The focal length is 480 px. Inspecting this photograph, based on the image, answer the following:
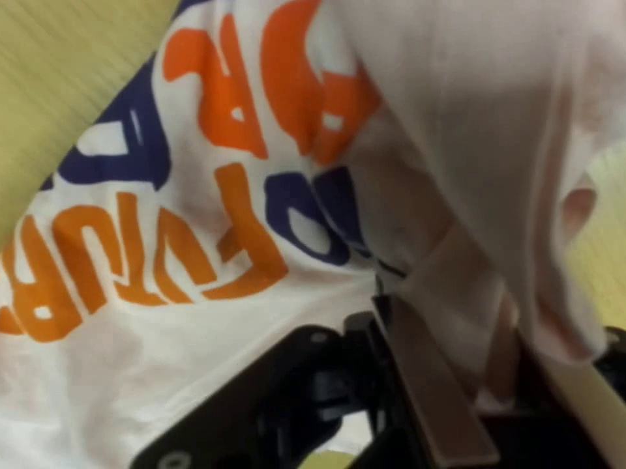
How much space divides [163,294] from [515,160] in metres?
0.145

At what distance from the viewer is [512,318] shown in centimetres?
10.4

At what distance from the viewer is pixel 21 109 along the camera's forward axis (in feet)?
0.582

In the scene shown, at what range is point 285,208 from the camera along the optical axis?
0.158 metres

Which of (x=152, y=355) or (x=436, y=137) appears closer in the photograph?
(x=436, y=137)

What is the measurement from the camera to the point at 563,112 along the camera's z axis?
0.314ft

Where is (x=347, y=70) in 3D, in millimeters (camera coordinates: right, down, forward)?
(9, -43, 125)

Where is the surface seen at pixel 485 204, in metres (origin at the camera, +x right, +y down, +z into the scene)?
(0.039, -0.007, 0.105)

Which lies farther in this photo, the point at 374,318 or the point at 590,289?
the point at 590,289

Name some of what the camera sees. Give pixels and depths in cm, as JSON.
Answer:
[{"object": "shirt", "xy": [141, 346], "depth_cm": 20.4}]

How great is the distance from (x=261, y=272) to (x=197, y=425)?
9.0 centimetres

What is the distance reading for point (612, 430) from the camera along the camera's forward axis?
0.075 metres

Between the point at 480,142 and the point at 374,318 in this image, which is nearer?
the point at 480,142

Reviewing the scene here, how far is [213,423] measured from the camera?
0.087m

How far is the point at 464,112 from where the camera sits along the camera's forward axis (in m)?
0.105

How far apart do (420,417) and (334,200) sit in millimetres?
79

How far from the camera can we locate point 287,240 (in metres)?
0.164

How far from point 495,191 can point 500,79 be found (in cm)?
2.4
